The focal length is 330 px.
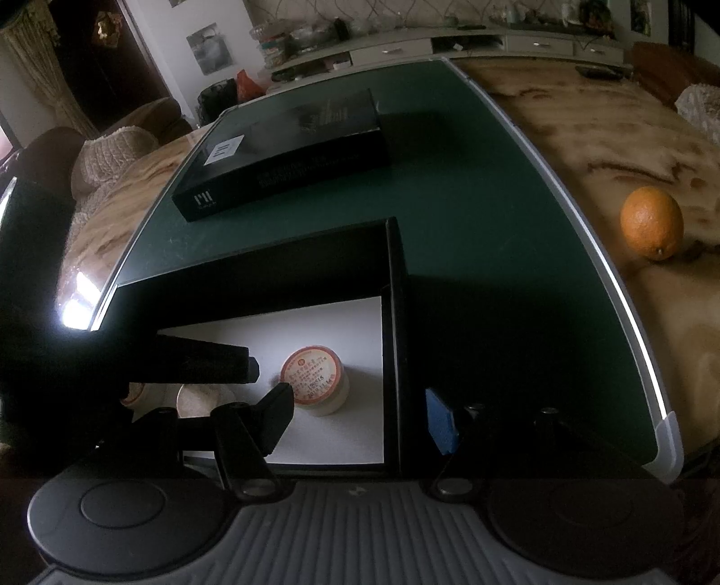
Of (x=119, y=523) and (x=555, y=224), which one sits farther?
(x=555, y=224)

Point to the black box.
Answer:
[395, 343]

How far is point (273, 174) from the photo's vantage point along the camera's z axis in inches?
13.84

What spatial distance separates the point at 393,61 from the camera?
58.46 inches

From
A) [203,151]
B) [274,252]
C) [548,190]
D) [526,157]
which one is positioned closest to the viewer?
[274,252]

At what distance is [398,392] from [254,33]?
7.155 feet

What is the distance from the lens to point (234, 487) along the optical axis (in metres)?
0.054

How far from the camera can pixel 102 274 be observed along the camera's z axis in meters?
0.423

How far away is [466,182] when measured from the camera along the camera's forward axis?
12.00 inches

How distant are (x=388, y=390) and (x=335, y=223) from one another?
0.176 meters

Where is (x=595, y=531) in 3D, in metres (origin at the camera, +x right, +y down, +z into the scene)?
(0.039, 0.036, 0.035)

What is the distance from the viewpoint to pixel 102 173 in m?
1.071

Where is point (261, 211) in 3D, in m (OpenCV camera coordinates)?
(-0.110, -0.111, 0.359)

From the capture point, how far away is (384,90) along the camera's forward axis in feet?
1.686

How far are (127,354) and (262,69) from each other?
7.329 ft

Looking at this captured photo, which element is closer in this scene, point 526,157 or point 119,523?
point 119,523

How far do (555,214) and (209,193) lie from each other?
0.378m

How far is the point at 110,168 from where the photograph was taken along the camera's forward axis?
106.5 cm
